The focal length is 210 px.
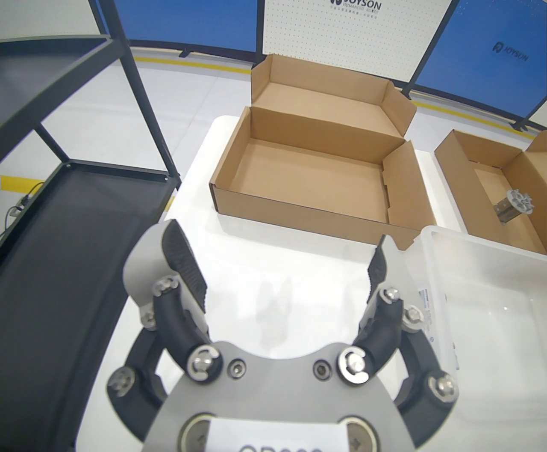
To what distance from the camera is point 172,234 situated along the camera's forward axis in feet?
0.332

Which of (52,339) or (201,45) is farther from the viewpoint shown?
(201,45)

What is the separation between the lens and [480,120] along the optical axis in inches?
71.34

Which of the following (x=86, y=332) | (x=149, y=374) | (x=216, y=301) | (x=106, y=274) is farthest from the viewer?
(x=106, y=274)

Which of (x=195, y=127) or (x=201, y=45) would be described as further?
(x=201, y=45)

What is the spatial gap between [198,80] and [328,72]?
1638mm

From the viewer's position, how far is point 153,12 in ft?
4.860

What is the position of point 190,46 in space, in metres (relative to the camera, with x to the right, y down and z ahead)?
(-0.678, -1.535, 1.658)

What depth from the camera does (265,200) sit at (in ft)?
0.905

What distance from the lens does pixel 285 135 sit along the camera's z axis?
0.413 metres

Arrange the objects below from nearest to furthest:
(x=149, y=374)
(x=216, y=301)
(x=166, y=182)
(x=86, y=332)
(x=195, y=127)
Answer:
(x=149, y=374) < (x=216, y=301) < (x=86, y=332) < (x=166, y=182) < (x=195, y=127)

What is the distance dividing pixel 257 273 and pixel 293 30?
79.58 inches

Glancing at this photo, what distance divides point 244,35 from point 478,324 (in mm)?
2201

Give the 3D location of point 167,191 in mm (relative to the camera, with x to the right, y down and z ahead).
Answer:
(-256, -90, 506)

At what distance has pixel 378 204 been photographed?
0.377m

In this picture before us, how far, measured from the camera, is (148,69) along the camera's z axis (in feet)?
5.487

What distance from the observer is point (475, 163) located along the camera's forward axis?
0.475 meters

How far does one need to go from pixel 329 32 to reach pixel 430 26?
78.7 cm

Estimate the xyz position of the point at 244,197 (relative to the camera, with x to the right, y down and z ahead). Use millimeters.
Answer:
(-35, -40, 280)

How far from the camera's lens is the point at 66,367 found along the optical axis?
0.270m

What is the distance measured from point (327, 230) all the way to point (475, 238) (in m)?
0.184

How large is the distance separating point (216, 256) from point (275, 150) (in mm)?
251

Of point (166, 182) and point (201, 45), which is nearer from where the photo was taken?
point (166, 182)
